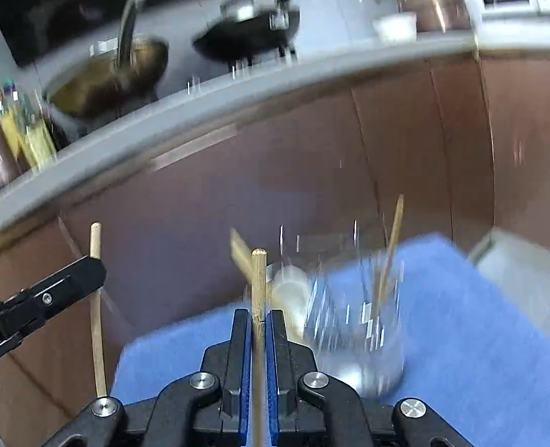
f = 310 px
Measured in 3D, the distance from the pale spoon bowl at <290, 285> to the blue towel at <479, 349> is 0.239 meters.
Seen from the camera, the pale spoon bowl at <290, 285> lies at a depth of 0.314 meters.
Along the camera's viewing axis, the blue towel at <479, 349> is 0.287 meters out.
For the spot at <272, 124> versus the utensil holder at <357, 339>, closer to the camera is the utensil holder at <357, 339>.
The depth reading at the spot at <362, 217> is 0.651 meters.
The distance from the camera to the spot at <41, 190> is 0.357 meters.
